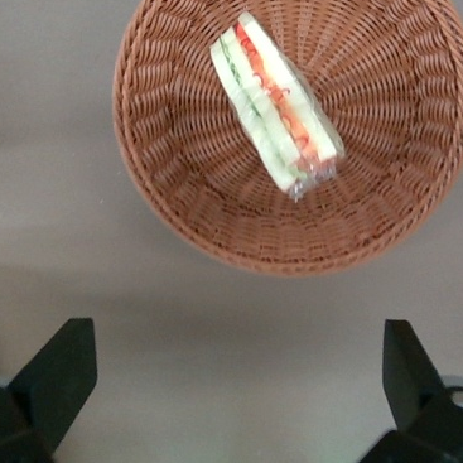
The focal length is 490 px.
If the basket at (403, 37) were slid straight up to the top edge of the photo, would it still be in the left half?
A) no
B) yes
A
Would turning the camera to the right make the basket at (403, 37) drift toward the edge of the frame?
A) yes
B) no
B
